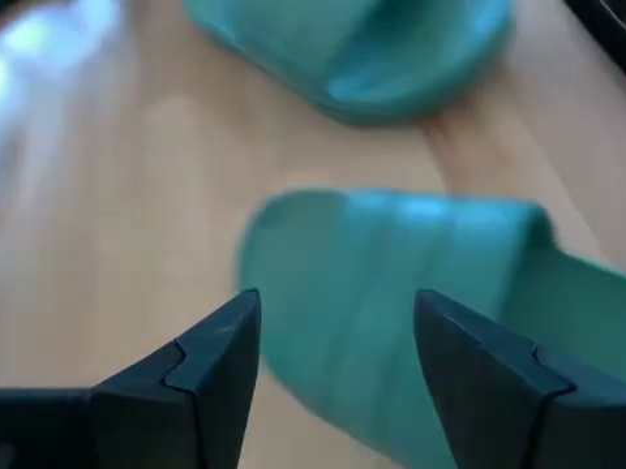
From point (374,44), how far is point (188,159)? (Unit: mm) Roughly is fine. Say it as you would aloud. one hundred forty-six millimetres
What is the depth value of point (553,63)? (Unit: mm) Roughly is fine. Say it as you would aloud. two hundred twenty-eight millimetres
Is point (188,159) in front of point (489,67), as seen from the camera? (Y/N) N
ok so point (374,44) and point (595,276), which one is further away from the camera in this shot point (374,44)
Report the point-to-point distance between point (558,63) and point (595,276). (Unit: mm) Roughly is fine. Say it as you would aloud. one hundred nineteen millimetres
For this image, is point (590,167) less than 390 millimetres away from the camera? (Y/N) Y
